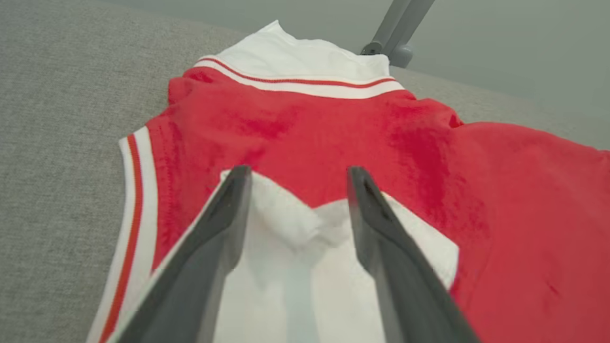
Query: Could you check which is nearer to the camera, the point at (x=47, y=332) or the point at (x=294, y=159)?
Result: point at (x=47, y=332)
Query: Tell me the distance between the point at (x=417, y=124) and the point at (x=482, y=276). I need it in centimetres. Digits only.
Result: 10.1
Query: distance from camera to the point at (x=417, y=124)? I need it in centimetres. Digits only.
Result: 22.1
